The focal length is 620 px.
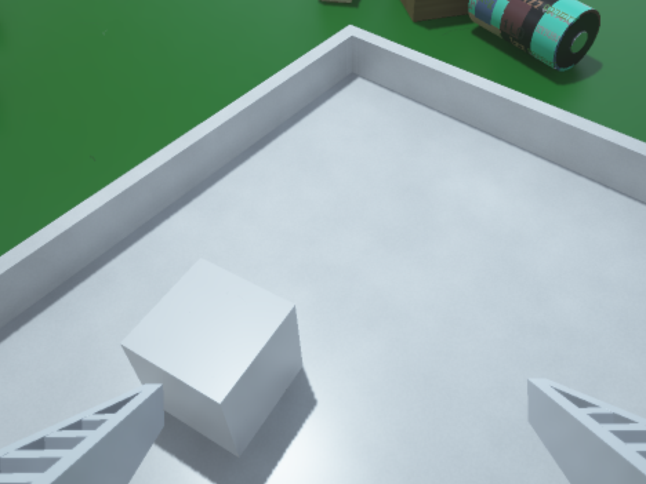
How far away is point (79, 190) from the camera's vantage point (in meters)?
0.272

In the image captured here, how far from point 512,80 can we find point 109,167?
0.667 ft

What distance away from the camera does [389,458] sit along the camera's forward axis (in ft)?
0.614

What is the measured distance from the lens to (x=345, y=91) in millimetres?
306

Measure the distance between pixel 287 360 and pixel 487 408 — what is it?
64 millimetres

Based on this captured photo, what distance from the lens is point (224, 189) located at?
0.264 m

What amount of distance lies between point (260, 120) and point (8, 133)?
0.127m

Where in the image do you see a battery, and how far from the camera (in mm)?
(534, 17), 302 mm

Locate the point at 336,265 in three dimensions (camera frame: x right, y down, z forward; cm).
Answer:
(0.5, 0.9, 23.5)

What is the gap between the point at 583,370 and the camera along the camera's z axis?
0.203 m

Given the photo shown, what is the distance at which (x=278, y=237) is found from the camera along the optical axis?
245 mm

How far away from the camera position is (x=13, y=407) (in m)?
0.203

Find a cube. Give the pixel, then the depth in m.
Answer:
[218,353], 0.171 m

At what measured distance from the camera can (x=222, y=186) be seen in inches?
10.45

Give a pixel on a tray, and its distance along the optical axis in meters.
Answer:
(395, 290), 0.226 meters

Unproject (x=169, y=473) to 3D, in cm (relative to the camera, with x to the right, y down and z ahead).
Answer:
(-4.6, 6.9, 18.7)
